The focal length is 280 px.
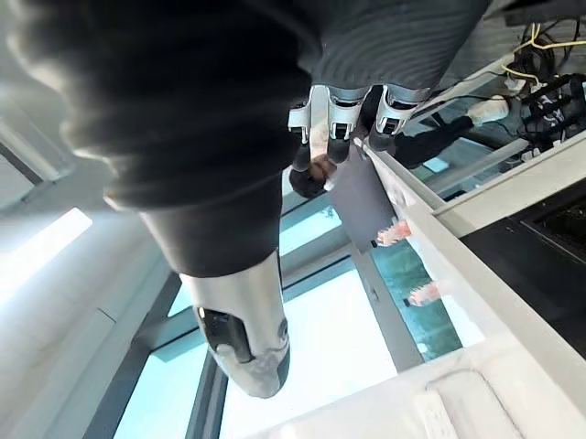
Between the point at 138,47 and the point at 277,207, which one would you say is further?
the point at 277,207

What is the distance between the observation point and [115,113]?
4.6 cm

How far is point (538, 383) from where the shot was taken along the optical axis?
0.562 ft

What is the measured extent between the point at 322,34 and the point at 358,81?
20mm

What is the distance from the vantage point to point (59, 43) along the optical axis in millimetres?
40

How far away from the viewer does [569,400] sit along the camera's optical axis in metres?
0.112

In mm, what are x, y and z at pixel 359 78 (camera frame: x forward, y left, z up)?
(76, -20, 42)

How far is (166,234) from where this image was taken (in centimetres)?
6.8

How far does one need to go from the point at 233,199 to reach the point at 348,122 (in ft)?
0.389

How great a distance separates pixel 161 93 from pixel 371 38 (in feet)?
0.157

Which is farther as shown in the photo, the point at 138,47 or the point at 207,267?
the point at 207,267

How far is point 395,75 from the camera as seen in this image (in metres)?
0.077

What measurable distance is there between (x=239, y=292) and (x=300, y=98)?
5.1cm

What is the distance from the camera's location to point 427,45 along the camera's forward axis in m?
0.064

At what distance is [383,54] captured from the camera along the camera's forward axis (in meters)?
0.068

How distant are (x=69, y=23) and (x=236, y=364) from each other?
0.085 meters

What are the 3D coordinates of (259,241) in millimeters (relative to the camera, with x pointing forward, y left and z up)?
(71, 7, -3)

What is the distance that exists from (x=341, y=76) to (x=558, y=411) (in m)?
0.217

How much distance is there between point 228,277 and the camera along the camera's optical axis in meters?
0.073

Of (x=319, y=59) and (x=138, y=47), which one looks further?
(x=319, y=59)

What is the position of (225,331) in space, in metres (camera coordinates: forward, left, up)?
(0.079, 0.017, -0.029)
